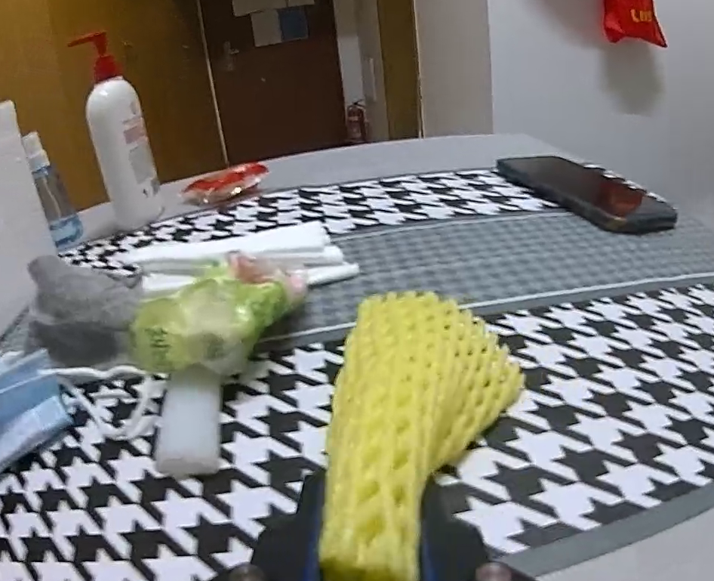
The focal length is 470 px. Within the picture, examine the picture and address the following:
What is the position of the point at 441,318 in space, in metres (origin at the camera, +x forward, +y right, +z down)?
(0.147, 0.027, 0.009)

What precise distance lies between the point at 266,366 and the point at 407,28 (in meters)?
2.798

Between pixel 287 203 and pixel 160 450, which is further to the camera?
pixel 287 203

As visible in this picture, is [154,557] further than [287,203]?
No

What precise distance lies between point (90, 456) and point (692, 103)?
190.3 cm

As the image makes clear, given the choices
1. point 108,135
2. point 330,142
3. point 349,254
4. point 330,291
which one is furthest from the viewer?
point 330,142

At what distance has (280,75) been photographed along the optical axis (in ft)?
11.494

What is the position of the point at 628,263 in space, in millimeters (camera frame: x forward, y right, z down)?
(244, 161, -22)

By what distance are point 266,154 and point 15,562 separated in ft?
13.009

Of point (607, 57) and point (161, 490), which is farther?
point (607, 57)

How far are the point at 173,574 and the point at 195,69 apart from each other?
3.498m

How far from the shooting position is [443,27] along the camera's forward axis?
1.508 m

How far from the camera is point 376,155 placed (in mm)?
505

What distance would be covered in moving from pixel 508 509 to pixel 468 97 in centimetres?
153.7

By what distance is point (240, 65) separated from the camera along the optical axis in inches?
134.27

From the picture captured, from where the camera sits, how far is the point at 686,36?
1.144 m

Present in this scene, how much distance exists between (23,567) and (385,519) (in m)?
0.137

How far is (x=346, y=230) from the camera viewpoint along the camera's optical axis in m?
0.317

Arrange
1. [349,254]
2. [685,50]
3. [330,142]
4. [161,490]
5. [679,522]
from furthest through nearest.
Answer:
[330,142] > [685,50] > [349,254] > [161,490] > [679,522]

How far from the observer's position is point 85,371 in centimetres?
19.6

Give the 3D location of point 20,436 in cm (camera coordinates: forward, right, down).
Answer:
(15.4, -14.8, 5.6)

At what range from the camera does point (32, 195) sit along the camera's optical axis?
0.307m

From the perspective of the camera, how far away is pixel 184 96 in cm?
265.0
